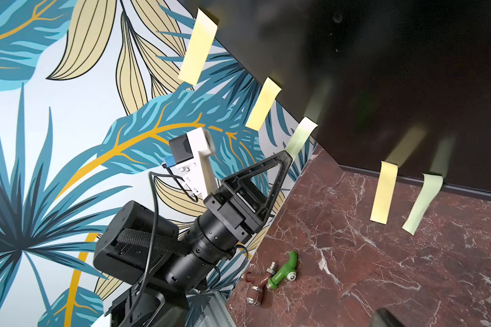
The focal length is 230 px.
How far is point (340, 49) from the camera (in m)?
0.161
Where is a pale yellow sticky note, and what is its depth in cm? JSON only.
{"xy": [204, 30], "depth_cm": 21.4}
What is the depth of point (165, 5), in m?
0.481
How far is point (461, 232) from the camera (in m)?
0.377
